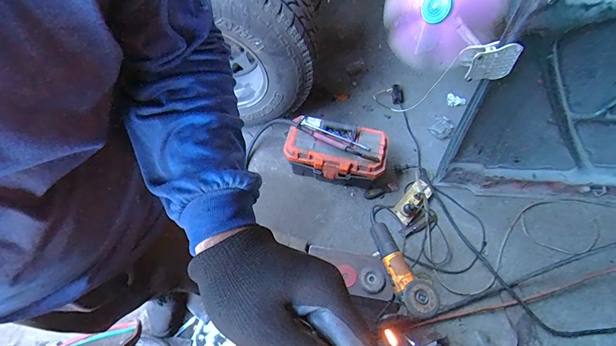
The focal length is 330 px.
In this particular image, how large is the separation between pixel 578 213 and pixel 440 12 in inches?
46.03

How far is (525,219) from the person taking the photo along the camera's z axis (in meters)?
1.387

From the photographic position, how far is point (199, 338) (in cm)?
117.1

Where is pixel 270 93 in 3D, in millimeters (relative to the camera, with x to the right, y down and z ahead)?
(-141, -300, 1259)

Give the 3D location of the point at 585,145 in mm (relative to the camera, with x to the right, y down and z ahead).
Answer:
(1015, -102, 1218)

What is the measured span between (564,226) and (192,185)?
63.44 inches

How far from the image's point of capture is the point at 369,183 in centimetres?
144.0

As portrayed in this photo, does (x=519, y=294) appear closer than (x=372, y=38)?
Yes

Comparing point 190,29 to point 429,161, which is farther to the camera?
point 429,161

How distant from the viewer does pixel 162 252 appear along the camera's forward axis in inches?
23.08

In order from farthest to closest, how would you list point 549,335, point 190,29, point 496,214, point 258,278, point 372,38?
point 372,38, point 496,214, point 549,335, point 190,29, point 258,278

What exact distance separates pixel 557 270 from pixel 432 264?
18.37 inches

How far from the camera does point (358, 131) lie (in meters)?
1.308

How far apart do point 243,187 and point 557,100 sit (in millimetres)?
1130

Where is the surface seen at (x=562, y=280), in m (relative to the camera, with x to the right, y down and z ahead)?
(0.956, 0.404, 1.252)

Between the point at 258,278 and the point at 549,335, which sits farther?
the point at 549,335

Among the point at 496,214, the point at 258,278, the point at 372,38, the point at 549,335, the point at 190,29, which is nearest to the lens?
the point at 258,278

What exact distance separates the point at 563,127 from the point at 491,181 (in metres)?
0.325

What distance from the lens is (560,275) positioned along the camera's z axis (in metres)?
1.260

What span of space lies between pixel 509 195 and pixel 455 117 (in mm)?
408

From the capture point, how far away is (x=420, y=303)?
890mm

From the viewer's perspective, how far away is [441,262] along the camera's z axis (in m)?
1.284

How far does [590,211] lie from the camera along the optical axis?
4.642ft
